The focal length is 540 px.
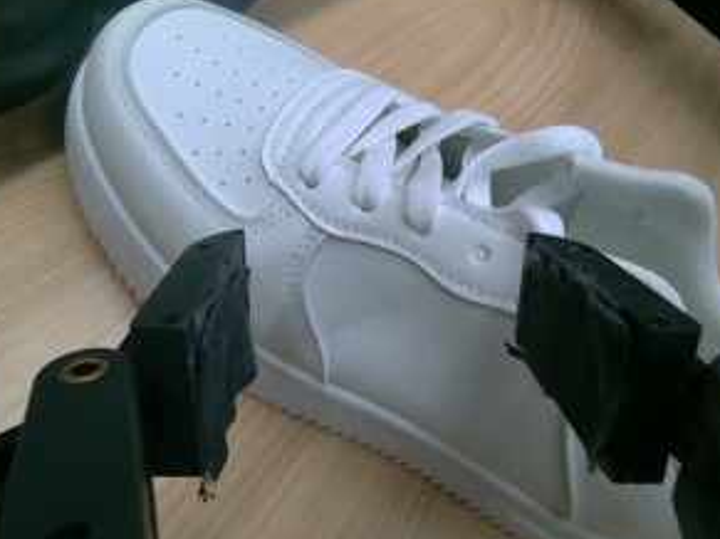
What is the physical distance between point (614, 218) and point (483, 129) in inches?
1.74

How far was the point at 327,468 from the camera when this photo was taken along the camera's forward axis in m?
0.179

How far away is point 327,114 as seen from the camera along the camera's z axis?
0.155m

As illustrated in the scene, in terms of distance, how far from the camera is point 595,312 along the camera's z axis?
0.266ft

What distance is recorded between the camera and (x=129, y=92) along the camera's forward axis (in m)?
0.154

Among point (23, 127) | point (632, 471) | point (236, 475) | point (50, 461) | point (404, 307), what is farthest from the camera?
point (23, 127)

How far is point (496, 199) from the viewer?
157mm

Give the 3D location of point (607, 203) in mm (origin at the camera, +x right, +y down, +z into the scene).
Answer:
(68, -18, 151)

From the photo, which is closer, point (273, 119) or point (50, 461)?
point (50, 461)

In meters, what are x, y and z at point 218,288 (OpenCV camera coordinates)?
(-0.021, 0.003, 0.080)

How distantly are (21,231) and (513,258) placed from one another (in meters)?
0.157

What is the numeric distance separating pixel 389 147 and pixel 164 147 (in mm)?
64

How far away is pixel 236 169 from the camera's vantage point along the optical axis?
0.149 m

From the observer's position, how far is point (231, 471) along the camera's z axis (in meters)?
0.167

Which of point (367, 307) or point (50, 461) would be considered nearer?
point (50, 461)

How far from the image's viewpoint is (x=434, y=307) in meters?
0.140

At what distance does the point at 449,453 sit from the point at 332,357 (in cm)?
4.6

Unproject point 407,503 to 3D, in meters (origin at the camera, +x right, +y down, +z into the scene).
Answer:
(0.016, 0.080, 0.184)

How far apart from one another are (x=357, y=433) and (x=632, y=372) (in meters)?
0.117

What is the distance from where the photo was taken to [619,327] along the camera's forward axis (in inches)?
2.97

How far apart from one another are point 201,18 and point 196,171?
0.061 metres

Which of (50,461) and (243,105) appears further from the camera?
(243,105)

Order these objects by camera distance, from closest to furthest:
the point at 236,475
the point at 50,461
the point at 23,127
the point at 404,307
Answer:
the point at 50,461 → the point at 404,307 → the point at 236,475 → the point at 23,127
